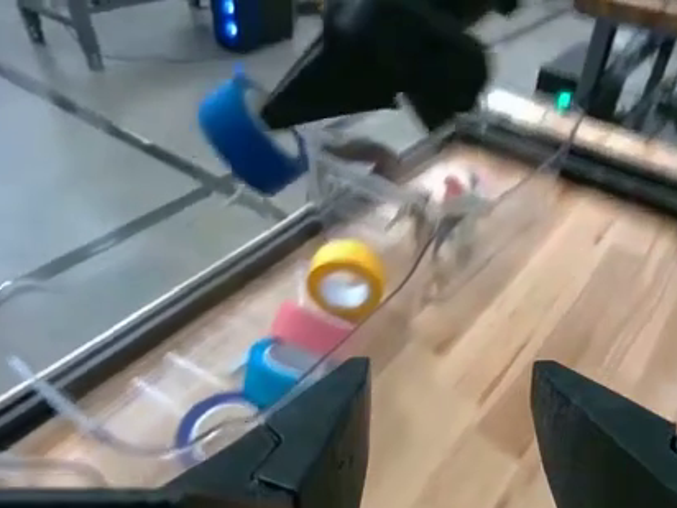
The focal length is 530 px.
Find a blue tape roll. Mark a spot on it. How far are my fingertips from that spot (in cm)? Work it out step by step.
Where the fingertips would meet: at (456, 394), depth ≈ 11.0 cm
Blue tape roll: at (265, 166), depth ≈ 27.0 cm
Ahead = object depth − fingertip depth = 27.0 − 11.0 = 16.0 cm
Right of the fingertips ≈ -8.2 cm
Down from the fingertips ≈ -8.7 cm
Total distance = √(ahead² + right² + down²) = √(16.0² + (-8.2)² + (-8.7)²) = 20.0 cm
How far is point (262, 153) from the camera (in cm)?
26.8
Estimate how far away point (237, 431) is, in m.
0.337
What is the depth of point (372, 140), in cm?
59.5
